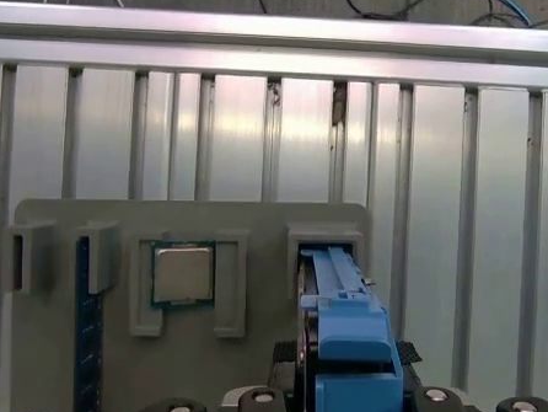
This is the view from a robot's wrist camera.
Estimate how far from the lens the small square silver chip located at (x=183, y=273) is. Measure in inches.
11.0 in
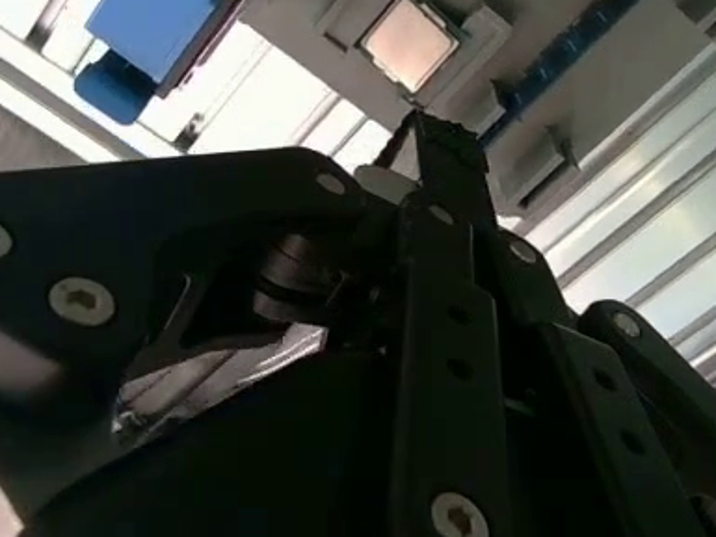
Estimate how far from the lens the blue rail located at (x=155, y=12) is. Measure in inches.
6.3 in
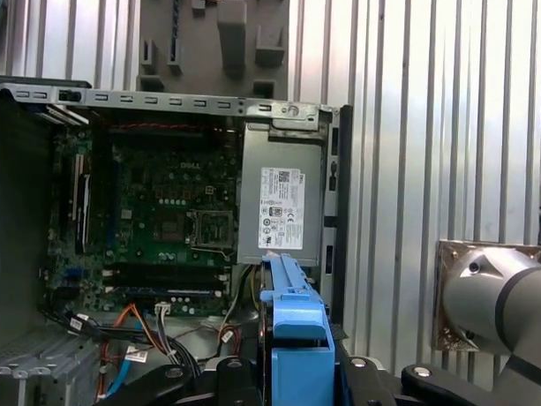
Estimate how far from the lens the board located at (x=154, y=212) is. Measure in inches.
18.3 in
